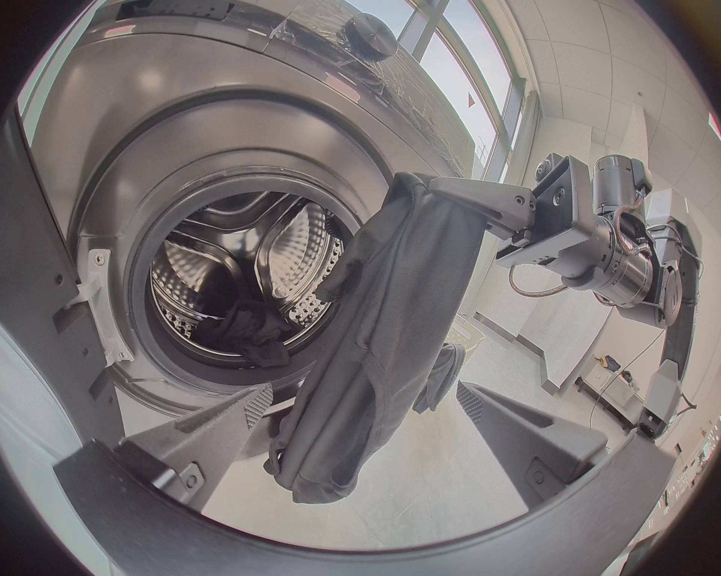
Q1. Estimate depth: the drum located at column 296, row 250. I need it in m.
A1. 0.531 metres

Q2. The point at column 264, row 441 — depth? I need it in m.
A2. 0.354 metres

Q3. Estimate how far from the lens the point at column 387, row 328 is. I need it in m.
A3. 0.133 metres

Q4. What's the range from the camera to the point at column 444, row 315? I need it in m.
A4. 0.134 metres

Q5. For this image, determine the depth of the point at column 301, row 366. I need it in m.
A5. 0.322 metres

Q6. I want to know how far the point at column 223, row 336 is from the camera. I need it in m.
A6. 0.337 metres

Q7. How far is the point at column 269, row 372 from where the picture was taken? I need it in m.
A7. 0.303 metres

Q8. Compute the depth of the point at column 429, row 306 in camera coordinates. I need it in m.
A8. 0.133 metres

